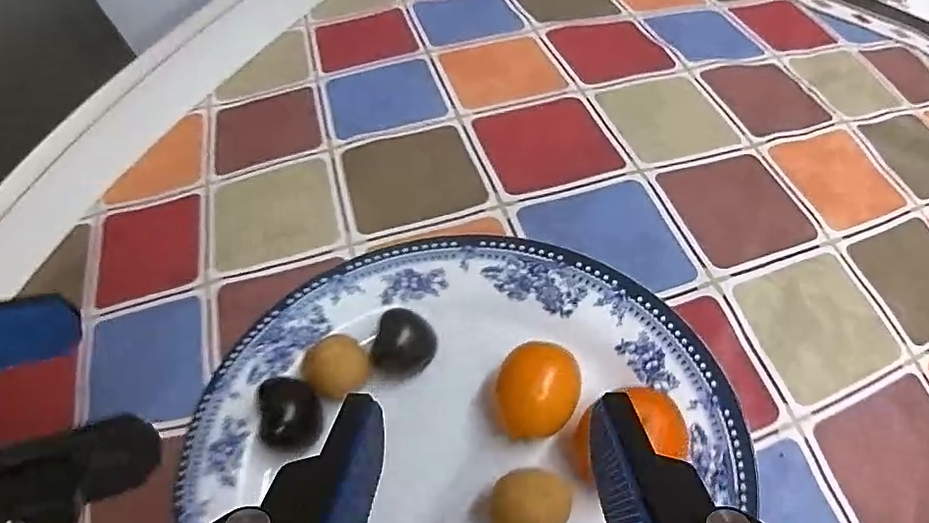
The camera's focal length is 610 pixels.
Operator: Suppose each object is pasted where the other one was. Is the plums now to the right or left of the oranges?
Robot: Right.
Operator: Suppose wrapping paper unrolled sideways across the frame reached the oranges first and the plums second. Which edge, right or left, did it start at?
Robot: Right.
